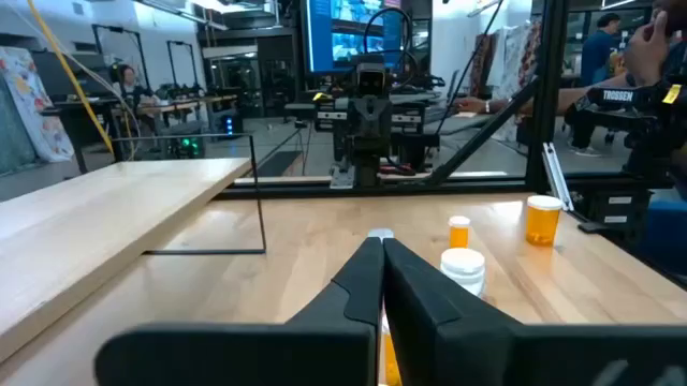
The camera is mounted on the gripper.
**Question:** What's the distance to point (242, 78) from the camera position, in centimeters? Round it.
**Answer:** Depth: 463 centimeters.

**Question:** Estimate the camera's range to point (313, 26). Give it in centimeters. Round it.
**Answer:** Its depth is about 134 centimeters.

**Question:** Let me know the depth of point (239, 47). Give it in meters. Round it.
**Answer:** It's about 4.52 meters away.

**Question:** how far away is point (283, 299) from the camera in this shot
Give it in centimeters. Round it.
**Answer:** It's 41 centimeters away.

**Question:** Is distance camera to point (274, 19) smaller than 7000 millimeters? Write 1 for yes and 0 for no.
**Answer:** 1

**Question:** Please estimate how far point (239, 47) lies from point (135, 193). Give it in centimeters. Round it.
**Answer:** Somewhere around 476 centimeters.

